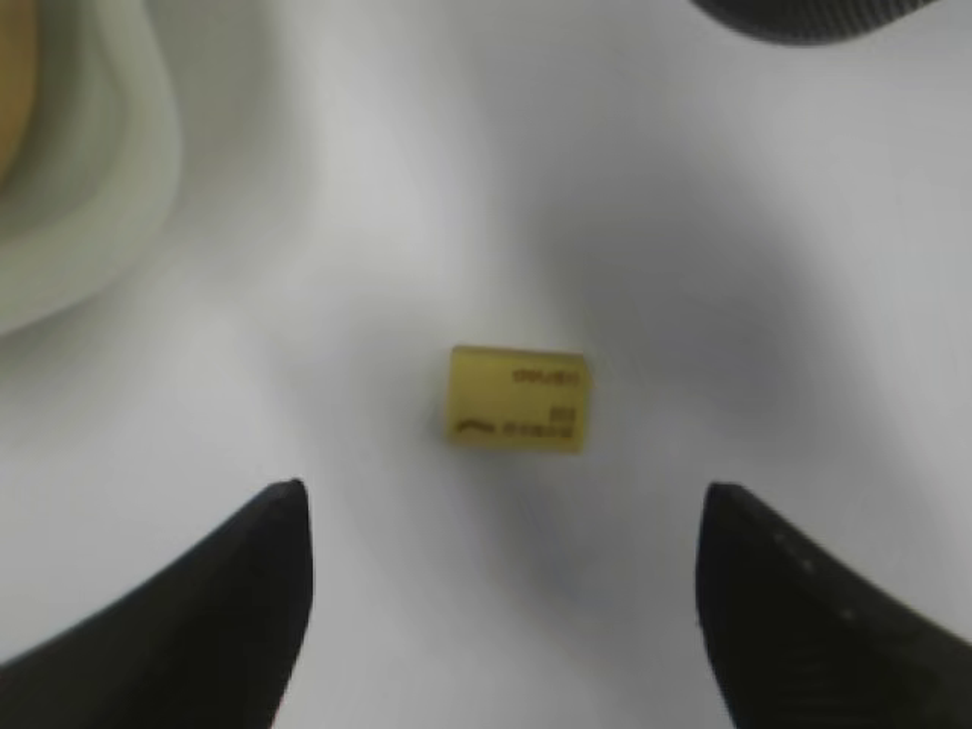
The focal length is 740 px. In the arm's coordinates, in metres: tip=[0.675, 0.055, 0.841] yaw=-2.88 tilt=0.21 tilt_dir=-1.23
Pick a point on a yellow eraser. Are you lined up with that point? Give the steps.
Yellow eraser: pixel (514, 398)
Going straight down, the gripper lands at: (500, 440)
Offset right in the image ≈ 0.004 m
Offset up in the image ≈ 0.009 m
Image right, in the arm's axes = (cos(yaw), sin(yaw)) = (cos(-2.88), sin(-2.88)) = (-0.966, -0.259)
Image up, in the arm's axes = (-sin(yaw), cos(yaw)) = (0.259, -0.966)
Move = offset right · image right + offset up · image up = 0.004 · (-0.966, -0.259) + 0.009 · (0.259, -0.966) = (-0.002, -0.010) m
New position = tip + move = (0.675, 0.055) + (-0.002, -0.010) = (0.673, 0.045) m
Distance to move = √((-0.002)² + (-0.010)²) = 0.010 m
Lined up (within 0.02 m)? 0.010 < 0.02, so yes
